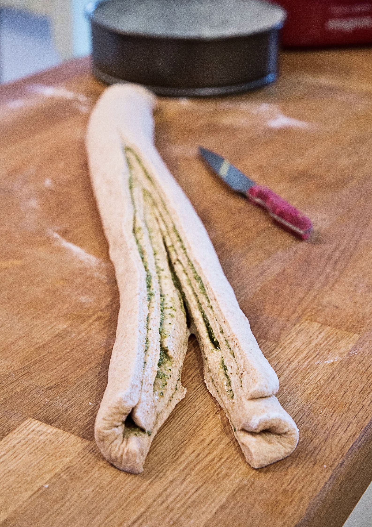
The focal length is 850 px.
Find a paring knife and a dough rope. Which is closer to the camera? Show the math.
Paring knife: at (260, 195), depth: about 89.5 cm
Dough rope: at (170, 300), depth: about 73.6 cm
Depths: 73.6 < 89.5
Closer: dough rope
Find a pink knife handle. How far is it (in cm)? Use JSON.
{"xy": [281, 211], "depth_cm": 86.7}
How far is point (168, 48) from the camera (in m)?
1.084
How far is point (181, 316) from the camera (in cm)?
72.9
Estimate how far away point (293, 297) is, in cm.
78.6
